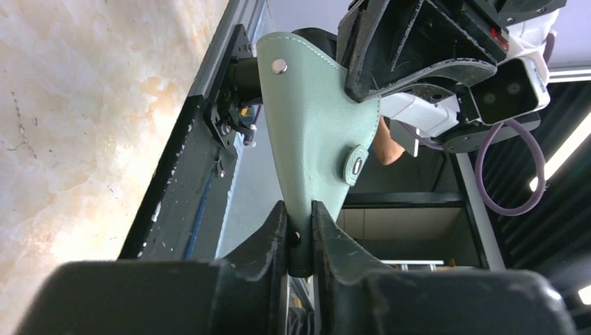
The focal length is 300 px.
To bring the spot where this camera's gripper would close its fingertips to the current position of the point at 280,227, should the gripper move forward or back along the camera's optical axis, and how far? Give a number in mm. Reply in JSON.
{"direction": "back", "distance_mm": 46}

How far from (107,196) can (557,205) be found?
12.977 ft

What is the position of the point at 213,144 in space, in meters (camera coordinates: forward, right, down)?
(0.348, -0.100, -0.027)

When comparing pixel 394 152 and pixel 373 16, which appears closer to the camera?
pixel 373 16

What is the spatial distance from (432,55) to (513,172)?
4.568 metres

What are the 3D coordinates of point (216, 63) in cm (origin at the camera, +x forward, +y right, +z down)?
(37.0, -10.4, -12.8)

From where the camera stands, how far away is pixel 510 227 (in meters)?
3.813

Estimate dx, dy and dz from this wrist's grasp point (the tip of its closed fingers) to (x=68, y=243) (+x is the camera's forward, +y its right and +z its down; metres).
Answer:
(0.016, -0.129, 0.023)

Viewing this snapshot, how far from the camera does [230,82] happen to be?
37.7cm

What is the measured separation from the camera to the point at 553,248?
10.046 ft

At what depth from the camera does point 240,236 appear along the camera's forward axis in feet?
1.389

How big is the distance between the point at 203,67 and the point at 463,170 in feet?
16.723

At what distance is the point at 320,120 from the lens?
13.9cm

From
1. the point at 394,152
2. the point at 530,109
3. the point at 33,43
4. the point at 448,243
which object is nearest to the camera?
the point at 33,43

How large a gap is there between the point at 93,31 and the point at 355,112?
0.558 ft

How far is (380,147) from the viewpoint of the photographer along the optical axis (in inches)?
54.51

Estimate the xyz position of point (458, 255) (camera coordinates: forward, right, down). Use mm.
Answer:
(4820, 2545, 1421)

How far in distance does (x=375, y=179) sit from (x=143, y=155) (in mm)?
5028

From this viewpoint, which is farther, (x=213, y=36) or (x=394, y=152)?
(x=394, y=152)

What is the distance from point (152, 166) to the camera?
242 mm

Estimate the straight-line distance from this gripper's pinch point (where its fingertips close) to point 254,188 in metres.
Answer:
0.354

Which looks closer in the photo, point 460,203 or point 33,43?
point 33,43

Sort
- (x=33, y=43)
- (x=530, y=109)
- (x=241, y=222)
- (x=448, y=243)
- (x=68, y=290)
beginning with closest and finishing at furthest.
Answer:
1. (x=68, y=290)
2. (x=33, y=43)
3. (x=530, y=109)
4. (x=241, y=222)
5. (x=448, y=243)

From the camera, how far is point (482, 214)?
4384 mm

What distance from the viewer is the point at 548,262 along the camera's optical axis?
3130 millimetres

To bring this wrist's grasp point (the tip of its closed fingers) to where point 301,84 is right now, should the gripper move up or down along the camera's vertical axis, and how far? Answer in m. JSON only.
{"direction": "up", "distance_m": 0.054}

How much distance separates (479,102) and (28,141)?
0.301 m
